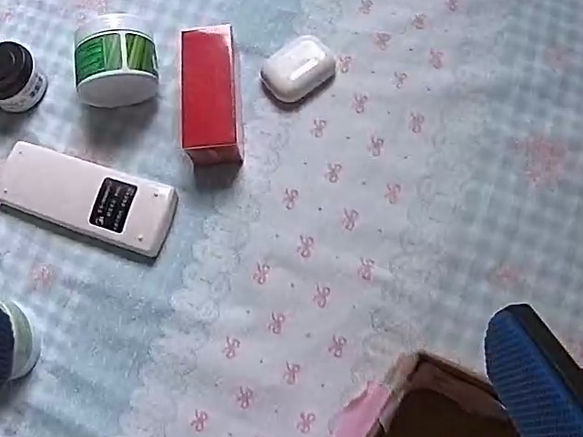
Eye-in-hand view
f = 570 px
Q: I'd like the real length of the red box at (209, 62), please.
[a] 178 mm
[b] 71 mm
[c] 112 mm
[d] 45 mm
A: [c]
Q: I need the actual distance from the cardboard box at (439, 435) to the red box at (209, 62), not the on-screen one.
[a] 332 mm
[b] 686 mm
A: [a]
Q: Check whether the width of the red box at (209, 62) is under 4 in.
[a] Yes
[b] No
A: [a]
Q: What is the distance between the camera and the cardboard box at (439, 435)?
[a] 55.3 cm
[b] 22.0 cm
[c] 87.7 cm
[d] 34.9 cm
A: [d]
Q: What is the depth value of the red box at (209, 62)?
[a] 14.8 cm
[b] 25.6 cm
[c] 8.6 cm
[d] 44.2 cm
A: [d]
